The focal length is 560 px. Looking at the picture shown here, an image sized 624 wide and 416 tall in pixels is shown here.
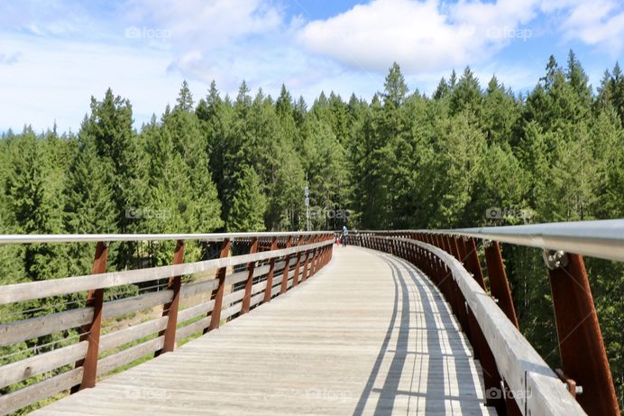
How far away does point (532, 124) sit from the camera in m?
65.2

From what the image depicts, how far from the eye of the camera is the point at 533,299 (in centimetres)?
4020

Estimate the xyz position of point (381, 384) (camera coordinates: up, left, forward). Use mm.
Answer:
(-1530, -605, 4749)

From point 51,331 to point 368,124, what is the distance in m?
77.8

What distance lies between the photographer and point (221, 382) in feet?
16.2

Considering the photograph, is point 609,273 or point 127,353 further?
point 609,273

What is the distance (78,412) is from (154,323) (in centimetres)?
185

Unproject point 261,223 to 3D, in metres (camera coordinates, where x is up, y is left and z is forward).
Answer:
(-2.05, 6.59, 73.28)

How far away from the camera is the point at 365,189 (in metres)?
79.7

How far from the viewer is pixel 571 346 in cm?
174

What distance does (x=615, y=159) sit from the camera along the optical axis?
45418 millimetres

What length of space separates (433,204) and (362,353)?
59.9 m

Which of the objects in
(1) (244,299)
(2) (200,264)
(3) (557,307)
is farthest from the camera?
(1) (244,299)

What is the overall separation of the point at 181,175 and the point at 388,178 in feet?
84.3

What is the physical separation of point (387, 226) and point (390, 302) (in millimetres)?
62362

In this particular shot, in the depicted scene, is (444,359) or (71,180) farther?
(71,180)

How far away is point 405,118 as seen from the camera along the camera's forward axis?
7160 centimetres

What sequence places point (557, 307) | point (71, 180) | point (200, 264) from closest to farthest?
point (557, 307), point (200, 264), point (71, 180)

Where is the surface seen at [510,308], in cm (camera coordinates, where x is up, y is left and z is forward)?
(-68, -134, 373)

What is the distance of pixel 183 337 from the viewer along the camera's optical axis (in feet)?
22.6

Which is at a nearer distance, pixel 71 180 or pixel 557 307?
pixel 557 307

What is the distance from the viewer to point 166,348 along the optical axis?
631cm

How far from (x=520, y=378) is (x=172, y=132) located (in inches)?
3217
